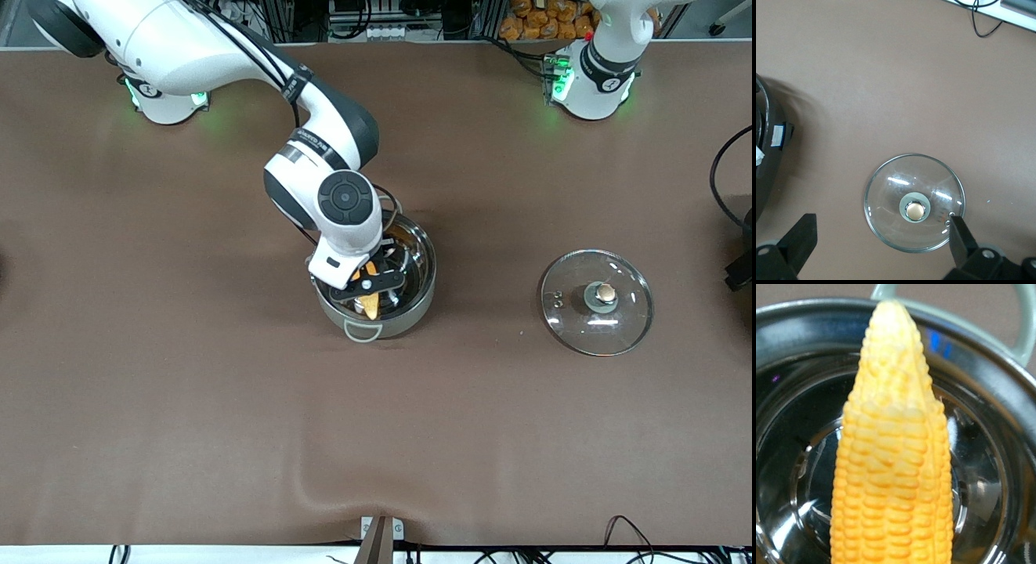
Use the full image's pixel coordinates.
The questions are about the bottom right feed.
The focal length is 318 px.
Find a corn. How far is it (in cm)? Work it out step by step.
Position in the image: (890, 506)
Opposite edges: (833, 481), (951, 481)
Size in pixels = 951 - 833 = 118 px
Actual size ~ 4.0 cm
Distance from the camera = focal length * actual size / size in pixels = 318 * 4.0 / 118 = 10.8 cm
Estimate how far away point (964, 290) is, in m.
0.235
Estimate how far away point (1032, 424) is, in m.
0.132
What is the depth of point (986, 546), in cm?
22.7
